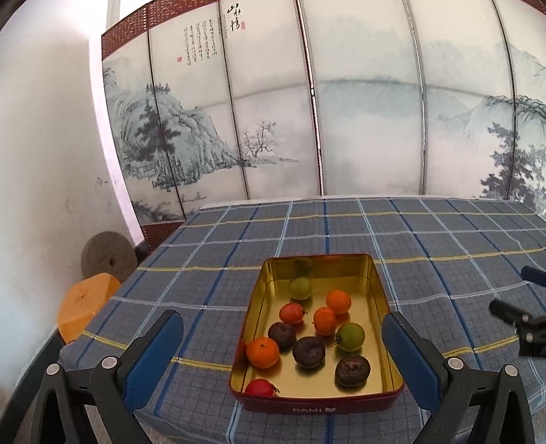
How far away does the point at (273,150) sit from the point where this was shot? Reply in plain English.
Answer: Seen from the camera, the point at (273,150) lies at a depth of 1149 mm.
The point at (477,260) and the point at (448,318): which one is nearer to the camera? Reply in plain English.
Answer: Comparing how far the point at (477,260) and the point at (448,318) are from the camera, the nearer is the point at (448,318).
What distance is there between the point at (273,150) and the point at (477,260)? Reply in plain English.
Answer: The real-world distance between the point at (273,150) and the point at (477,260) is approximately 1003 mm.
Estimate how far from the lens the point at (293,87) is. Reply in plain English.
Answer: The depth of the point at (293,87) is 928 mm.
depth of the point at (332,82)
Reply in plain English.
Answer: The depth at the point at (332,82) is 849 mm.
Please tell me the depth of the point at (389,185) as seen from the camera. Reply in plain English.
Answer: Seen from the camera, the point at (389,185) lies at a depth of 990 mm.
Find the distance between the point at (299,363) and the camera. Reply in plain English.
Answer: The photo places the point at (299,363) at a depth of 233 mm.
